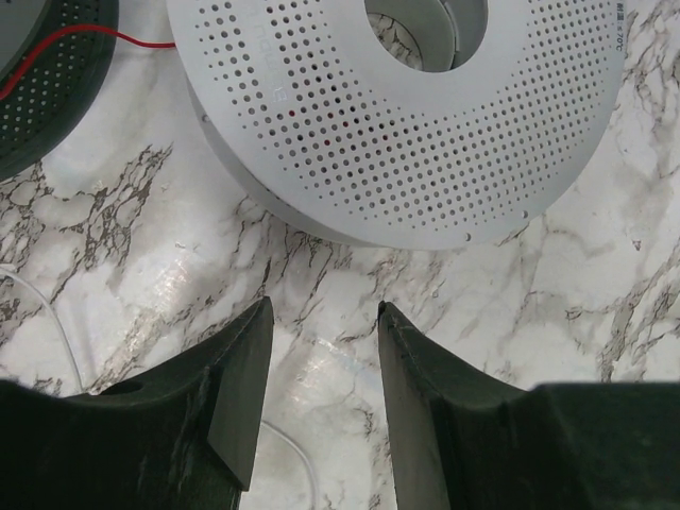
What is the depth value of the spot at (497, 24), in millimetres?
Somewhere near 173 mm.

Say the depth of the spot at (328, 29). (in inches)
The depth is 6.1 in.

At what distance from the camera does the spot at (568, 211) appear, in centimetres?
Depth: 26.8 cm.

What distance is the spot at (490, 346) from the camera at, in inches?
About 10.1 in.

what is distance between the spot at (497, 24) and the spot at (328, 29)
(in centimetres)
Looks like 7.4 cm.

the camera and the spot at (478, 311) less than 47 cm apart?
Yes.

